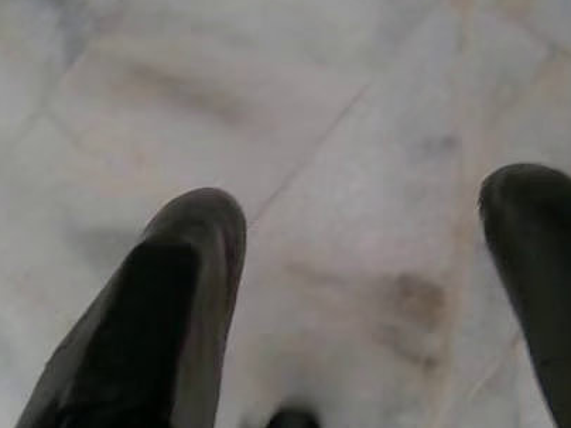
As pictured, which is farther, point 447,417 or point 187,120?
point 187,120

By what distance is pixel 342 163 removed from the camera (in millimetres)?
667

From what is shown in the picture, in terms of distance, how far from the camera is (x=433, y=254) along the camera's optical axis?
0.65 metres

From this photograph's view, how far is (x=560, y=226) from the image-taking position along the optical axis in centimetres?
7.9

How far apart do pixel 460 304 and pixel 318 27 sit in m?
0.37

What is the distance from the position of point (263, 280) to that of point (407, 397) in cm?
20.7

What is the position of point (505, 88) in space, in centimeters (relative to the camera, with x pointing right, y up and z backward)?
(25.6, 14.7, -65.9)

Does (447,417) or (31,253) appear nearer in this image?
(447,417)

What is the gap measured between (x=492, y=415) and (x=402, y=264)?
0.19 meters

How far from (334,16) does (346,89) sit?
9.5 cm

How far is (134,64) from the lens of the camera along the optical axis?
71.1cm

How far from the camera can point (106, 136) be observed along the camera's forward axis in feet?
2.30

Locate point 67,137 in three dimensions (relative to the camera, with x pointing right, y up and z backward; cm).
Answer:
(-27.5, 9.6, -70.8)

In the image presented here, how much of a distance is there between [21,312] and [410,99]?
53.3cm

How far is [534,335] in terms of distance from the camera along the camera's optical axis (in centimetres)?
8.3

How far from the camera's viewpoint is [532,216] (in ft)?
0.28

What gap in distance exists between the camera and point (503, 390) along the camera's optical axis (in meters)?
0.61

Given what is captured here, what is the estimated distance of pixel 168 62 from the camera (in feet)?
2.32

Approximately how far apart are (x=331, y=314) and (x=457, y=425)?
0.590 feet

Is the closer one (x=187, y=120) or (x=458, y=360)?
(x=458, y=360)

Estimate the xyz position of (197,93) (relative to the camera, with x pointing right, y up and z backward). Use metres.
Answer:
(-0.109, 0.148, -0.696)
